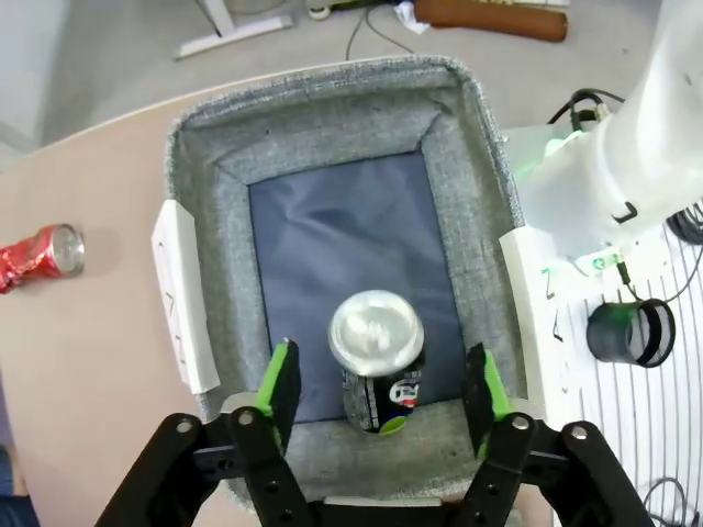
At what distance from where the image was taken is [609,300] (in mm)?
445

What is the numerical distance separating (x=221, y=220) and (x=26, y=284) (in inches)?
10.76

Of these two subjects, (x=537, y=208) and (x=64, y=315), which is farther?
(x=537, y=208)

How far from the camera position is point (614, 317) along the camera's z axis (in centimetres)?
40.4

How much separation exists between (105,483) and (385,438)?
11.71 inches

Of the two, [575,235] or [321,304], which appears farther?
[575,235]

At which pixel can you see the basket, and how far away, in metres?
[331, 122], 0.305 metres

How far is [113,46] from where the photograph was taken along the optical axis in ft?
4.584

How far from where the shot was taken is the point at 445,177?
12.71 inches

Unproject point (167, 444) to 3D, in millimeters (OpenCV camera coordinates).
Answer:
(-48, 46, 90)

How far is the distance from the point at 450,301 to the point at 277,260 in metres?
0.150

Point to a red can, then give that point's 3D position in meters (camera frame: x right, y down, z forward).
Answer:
[43, 256], at (-0.298, -0.012, 0.304)

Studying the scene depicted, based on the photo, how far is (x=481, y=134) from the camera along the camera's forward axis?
258mm

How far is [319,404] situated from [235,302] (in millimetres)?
108

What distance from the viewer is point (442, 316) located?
0.323m

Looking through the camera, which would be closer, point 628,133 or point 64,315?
point 628,133

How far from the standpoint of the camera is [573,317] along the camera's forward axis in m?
0.450

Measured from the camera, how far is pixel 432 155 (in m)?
0.330

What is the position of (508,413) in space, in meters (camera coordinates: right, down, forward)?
(0.045, 0.041, 0.103)
